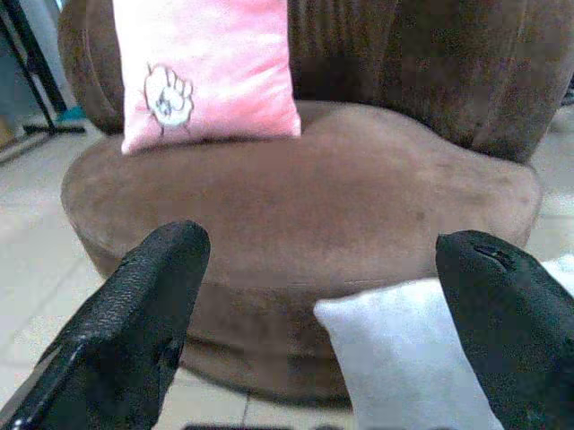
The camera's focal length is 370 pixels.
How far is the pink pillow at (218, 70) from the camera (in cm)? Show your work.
True size ≈ 24.2 cm
Edge pixels: (123, 76), (288, 67)
Apparent size = sqrt((288 - 123)^2 + (76 - 67)^2) = 165 px
Depth = focal length * true size / apparent size = 370 * 24.2 / 165 = 54.3 cm
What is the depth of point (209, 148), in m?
0.544
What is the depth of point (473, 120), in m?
0.542
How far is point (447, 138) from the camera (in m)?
0.595
